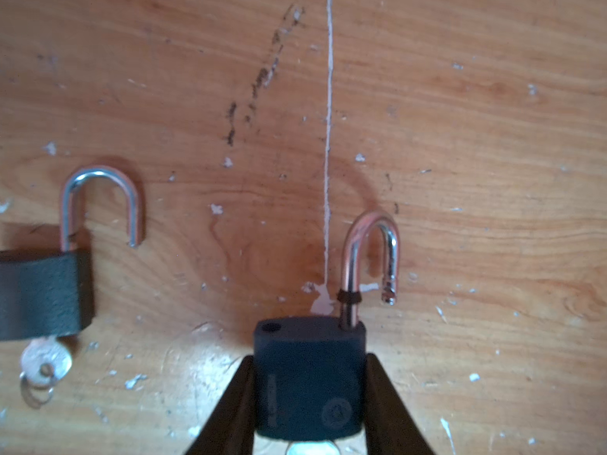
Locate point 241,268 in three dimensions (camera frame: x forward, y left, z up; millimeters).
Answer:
(111, 26, -16)

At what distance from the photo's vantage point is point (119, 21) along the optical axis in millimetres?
97

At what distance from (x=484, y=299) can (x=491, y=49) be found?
0.344 ft

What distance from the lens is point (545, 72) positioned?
0.374ft

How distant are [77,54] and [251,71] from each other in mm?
65

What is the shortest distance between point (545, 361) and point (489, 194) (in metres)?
0.084

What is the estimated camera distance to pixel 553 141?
0.386 feet

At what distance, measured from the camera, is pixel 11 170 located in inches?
3.92

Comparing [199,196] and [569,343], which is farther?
[569,343]

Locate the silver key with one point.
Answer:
(310,453)

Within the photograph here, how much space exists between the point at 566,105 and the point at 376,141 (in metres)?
0.091

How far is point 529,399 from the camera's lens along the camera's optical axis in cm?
13.0

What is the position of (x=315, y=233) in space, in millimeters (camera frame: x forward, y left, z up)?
(112, -6, -2)

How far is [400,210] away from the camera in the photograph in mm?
114

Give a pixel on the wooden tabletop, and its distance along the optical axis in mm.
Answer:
(492, 116), 114 mm

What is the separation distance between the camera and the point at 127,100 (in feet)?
0.330

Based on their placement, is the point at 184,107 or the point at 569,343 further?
the point at 569,343

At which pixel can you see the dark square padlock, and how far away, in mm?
[306, 403], 82 mm

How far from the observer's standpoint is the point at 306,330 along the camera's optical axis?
8.8 cm
